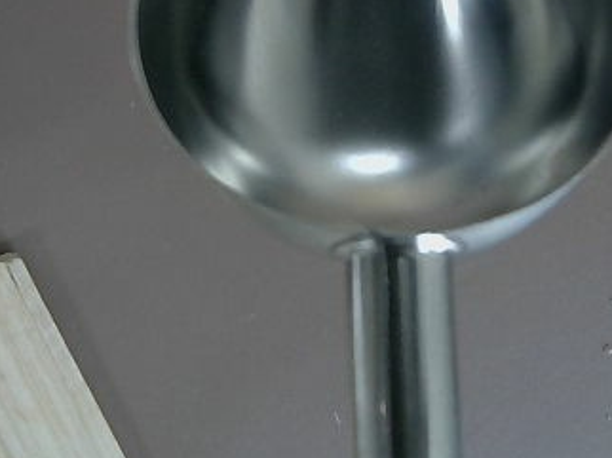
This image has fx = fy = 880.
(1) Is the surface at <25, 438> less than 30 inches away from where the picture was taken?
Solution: yes
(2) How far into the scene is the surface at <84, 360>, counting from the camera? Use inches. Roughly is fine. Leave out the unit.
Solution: 16
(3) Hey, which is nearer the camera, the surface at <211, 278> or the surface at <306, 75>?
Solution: surface at <306, 75>
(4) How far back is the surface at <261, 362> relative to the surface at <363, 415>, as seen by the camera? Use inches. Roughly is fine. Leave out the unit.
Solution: 11
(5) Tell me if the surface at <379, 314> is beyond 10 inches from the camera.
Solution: no
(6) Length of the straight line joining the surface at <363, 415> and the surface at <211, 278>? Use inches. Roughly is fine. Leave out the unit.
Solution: 11
